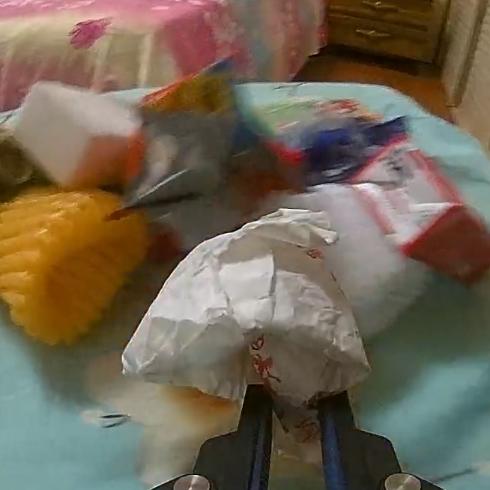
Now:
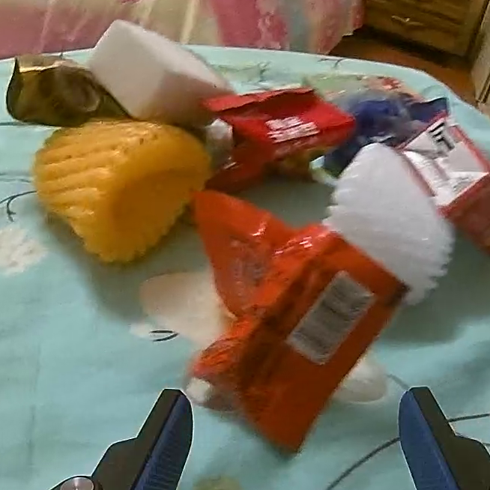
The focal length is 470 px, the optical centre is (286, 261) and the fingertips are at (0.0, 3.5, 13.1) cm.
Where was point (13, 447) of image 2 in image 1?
out of view
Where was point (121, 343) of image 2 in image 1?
[73, 431]
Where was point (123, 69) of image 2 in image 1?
[47, 136]
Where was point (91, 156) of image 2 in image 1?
[22, 235]
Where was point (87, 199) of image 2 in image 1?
[20, 283]
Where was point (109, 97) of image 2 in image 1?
[37, 166]
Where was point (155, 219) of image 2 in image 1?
[93, 294]
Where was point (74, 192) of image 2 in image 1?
[9, 275]
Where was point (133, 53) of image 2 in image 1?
[55, 119]
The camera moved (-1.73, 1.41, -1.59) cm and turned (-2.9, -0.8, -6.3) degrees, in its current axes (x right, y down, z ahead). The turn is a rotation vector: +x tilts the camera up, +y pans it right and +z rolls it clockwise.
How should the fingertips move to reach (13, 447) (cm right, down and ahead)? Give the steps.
In image 1: out of view, so can't triangulate
Depth by eye ~ 12.5 cm
Right of the camera ~ -8.9 cm
Down from the camera ~ 6.1 cm
Offset = (right, down, depth) - fingertips = (-8.9, 6.1, 12.5) - (0.0, 3.5, 13.1) = (-8.9, 2.6, -0.6) cm
Between the fingers? no
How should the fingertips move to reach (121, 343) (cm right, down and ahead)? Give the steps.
In image 1: (73, 431)
Lens distortion: too large to triangulate
Depth by eye ~ 16.3 cm
Right of the camera ~ -6.0 cm
Down from the camera ~ 3.0 cm
Offset = (right, down, depth) - fingertips = (-6.0, 3.0, 16.3) - (0.0, 3.5, 13.1) = (-6.0, -0.5, 3.2) cm
Between the fingers? no
